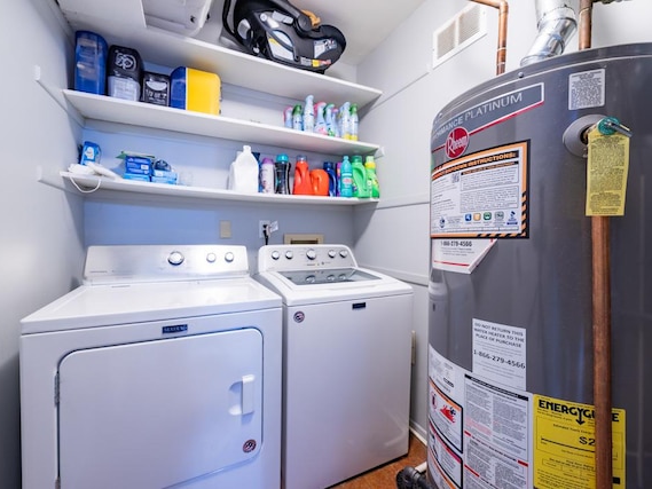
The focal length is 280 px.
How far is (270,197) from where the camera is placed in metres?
1.83

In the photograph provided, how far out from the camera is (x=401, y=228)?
1.91 metres

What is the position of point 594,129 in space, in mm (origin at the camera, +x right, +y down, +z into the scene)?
(500, -214, 539)

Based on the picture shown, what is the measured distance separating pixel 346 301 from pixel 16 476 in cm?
145

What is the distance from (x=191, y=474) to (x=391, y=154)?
2072 mm

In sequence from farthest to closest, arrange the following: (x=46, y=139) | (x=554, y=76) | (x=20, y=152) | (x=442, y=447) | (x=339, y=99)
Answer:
(x=339, y=99) > (x=46, y=139) > (x=20, y=152) > (x=442, y=447) > (x=554, y=76)

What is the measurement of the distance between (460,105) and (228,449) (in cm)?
147

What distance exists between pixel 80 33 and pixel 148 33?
12.5 inches

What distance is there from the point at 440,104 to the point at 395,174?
0.49 metres

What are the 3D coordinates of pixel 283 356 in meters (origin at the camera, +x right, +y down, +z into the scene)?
(-0.20, 0.52, 1.27)

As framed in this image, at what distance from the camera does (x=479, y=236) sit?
0.69 meters

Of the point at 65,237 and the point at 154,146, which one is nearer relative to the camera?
the point at 65,237

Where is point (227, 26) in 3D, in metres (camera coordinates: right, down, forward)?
(-0.62, -1.36, 1.70)

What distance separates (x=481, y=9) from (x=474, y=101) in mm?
1169

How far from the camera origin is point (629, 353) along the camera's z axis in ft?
1.83

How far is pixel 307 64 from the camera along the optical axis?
72.1 inches

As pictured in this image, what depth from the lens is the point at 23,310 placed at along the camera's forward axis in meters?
0.99

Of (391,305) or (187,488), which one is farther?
(391,305)

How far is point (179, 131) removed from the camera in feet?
5.90

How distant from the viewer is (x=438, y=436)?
0.84m

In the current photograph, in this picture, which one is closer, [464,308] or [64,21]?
[464,308]

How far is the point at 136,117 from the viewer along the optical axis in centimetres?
157

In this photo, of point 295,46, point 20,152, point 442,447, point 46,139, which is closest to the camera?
point 442,447
